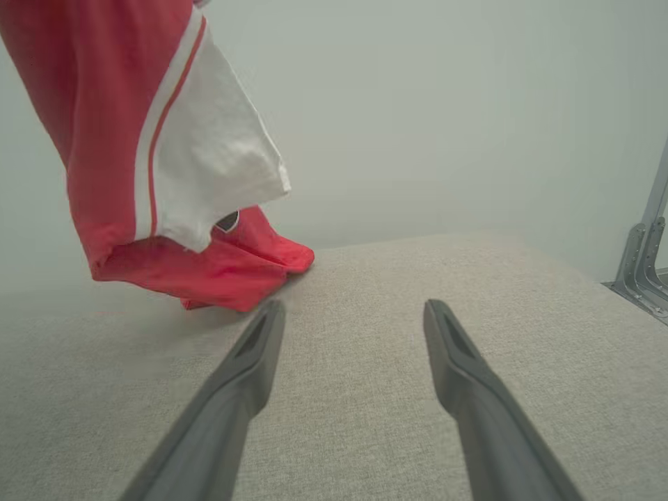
What is the direct line distance between the cushion seen at (x=562, y=333) and the surface at (x=287, y=414)? Approximately 235 millimetres.
Could you estimate how far the surface at (x=502, y=309) is from the camera? Approximately 315 millimetres.
ok so the surface at (x=287, y=414) and the cushion seen at (x=562, y=333), which one is further away from the camera in this shot The cushion seen at (x=562, y=333).
checking depth order, the surface at (x=504, y=81) or the surface at (x=336, y=389) nearer the camera? The surface at (x=336, y=389).
What is the depth separation between the surface at (x=407, y=410) and the surface at (x=12, y=392), the farther of the two? Approximately 45 millimetres.
More than 440 millimetres between the camera and the surface at (x=74, y=78)? (Y/N) N.
